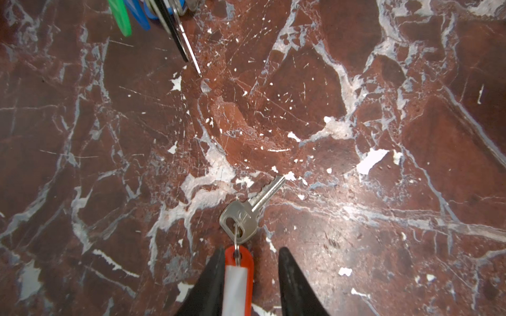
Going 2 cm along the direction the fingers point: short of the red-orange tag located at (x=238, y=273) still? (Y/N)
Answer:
N.
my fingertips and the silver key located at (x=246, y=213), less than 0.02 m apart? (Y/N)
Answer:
N.
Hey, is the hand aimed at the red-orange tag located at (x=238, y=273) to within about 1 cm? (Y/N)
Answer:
N.
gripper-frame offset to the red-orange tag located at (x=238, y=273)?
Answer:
Left 0.8 cm, down 2.6 cm, forward 0.9 cm.
